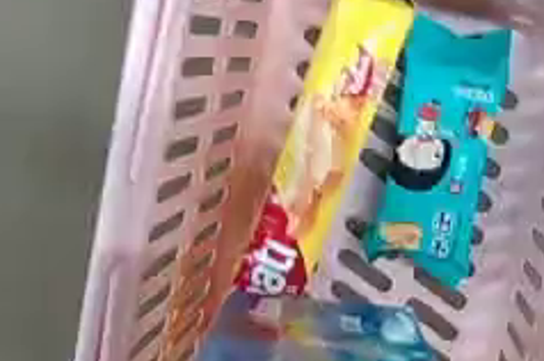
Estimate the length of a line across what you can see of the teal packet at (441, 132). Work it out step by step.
Actual size ~ 11.3 cm
Edge pixels: (416, 264), (461, 37)
Size in the image = sqrt((461 - 416)**2 + (264 - 37)**2) = 231 px
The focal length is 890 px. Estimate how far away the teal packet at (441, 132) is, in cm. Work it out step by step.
Distance = focal length * actual size / size in the image = 890 * 11.3 / 231 = 43.5 cm
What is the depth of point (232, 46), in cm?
39.5
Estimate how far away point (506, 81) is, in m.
0.425
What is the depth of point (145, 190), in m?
0.328
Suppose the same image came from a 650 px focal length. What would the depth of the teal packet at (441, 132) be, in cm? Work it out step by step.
Distance = focal length * actual size / size in the image = 650 * 11.3 / 231 = 31.8 cm
